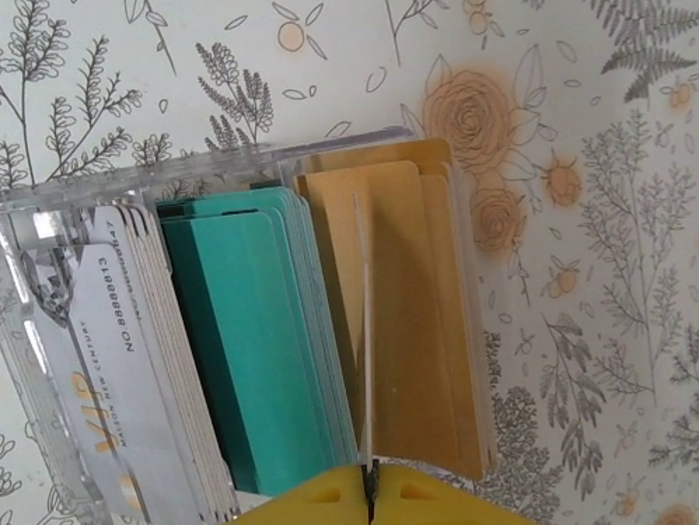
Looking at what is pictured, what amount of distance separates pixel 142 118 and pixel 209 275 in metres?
0.064

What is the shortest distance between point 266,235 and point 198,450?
0.058 metres

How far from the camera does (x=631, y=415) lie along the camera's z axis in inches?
11.24

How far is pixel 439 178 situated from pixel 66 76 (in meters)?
0.116

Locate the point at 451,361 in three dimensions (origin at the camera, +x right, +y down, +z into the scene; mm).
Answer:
(26, 26, 140)

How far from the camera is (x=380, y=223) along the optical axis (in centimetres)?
14.0

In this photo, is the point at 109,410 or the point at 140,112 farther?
the point at 140,112

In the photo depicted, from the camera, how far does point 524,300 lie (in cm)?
24.4

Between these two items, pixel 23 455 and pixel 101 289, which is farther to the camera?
pixel 23 455

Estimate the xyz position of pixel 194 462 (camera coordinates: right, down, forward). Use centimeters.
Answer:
(-4.0, 5.2, 14.0)

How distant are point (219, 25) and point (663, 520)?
35.0cm

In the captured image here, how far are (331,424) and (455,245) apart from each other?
0.057 meters

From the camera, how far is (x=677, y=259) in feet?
0.917

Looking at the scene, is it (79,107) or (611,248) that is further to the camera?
(611,248)

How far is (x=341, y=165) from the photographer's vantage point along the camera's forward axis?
14.2 centimetres

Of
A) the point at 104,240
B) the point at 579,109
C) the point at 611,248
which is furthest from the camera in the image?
the point at 611,248

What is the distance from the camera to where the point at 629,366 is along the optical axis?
0.279 m

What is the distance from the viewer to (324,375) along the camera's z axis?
0.139 meters

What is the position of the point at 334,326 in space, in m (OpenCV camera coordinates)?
(-0.004, 0.017, 0.144)

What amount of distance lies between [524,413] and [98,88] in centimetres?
22.0

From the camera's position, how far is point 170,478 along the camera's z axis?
14.6 cm

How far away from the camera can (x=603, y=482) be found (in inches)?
11.24

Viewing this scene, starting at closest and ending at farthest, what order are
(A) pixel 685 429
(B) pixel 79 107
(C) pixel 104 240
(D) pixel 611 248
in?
1. (C) pixel 104 240
2. (B) pixel 79 107
3. (D) pixel 611 248
4. (A) pixel 685 429
